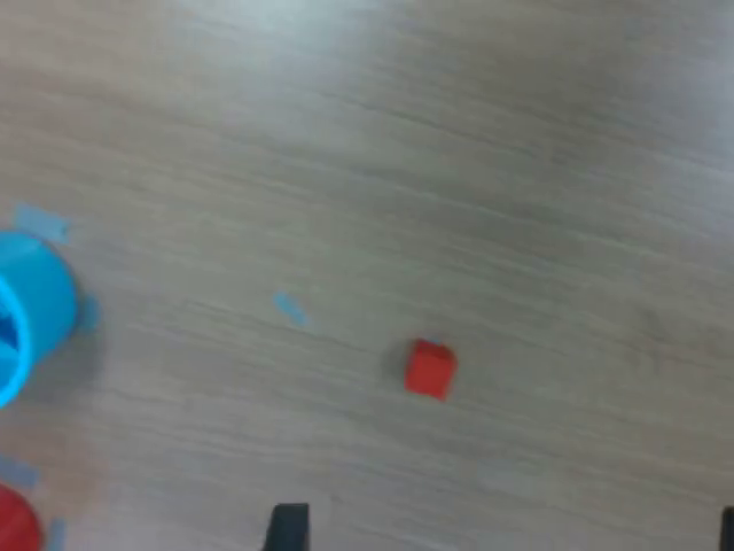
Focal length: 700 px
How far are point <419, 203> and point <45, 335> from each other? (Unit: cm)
22.5cm.
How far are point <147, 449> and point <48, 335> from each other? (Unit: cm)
11.4cm.
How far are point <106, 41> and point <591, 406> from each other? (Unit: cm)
36.3cm.
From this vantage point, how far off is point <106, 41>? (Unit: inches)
15.8in.
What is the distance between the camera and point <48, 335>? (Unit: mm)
402mm.
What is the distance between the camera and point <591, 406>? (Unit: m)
0.444m.
